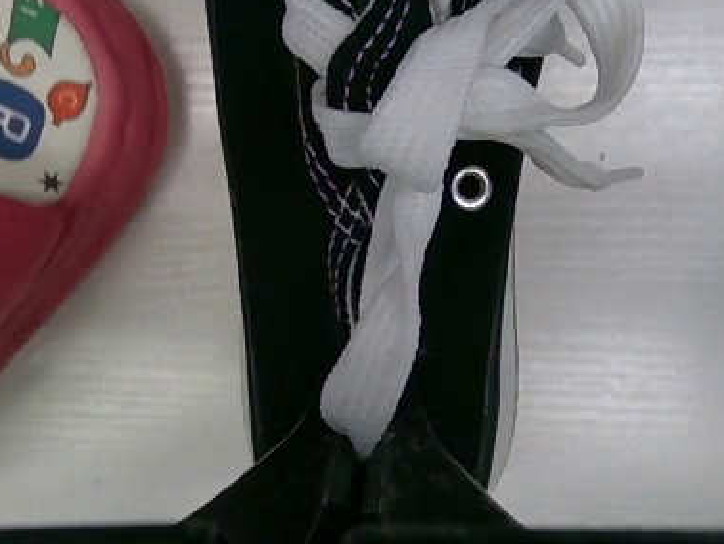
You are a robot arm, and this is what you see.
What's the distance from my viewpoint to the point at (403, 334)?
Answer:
12 cm from the camera.
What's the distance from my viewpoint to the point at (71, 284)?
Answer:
25 cm from the camera.
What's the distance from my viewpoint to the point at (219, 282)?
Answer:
26 cm from the camera.
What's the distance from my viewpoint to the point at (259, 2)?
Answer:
15 cm from the camera.
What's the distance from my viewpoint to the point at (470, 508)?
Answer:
8 cm from the camera.
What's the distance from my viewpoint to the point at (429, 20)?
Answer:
13 cm from the camera.
